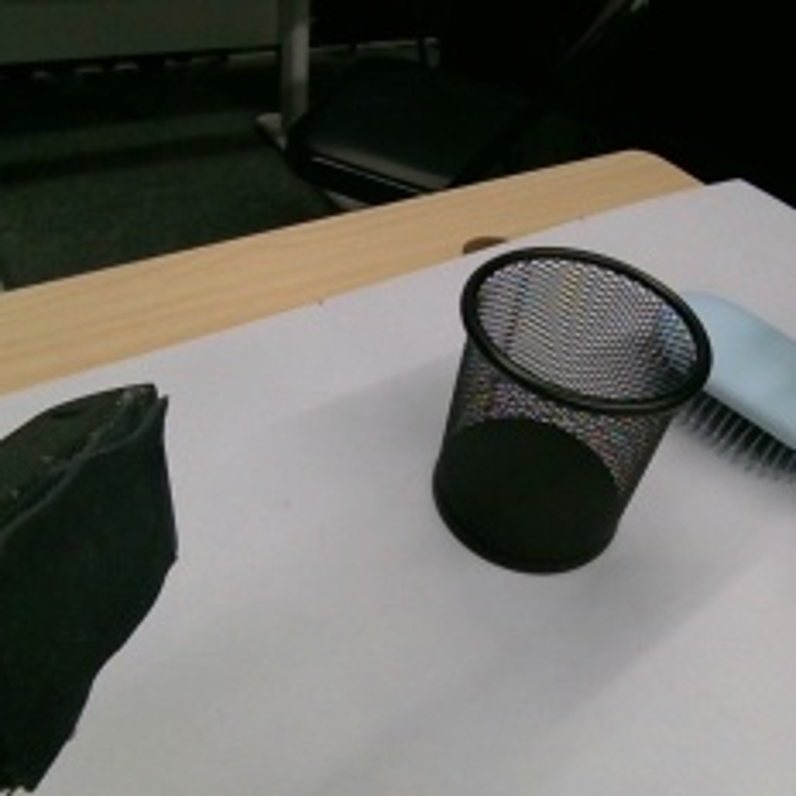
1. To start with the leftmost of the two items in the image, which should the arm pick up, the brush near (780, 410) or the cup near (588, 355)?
The cup
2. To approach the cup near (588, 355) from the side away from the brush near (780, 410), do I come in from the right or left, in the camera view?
Left
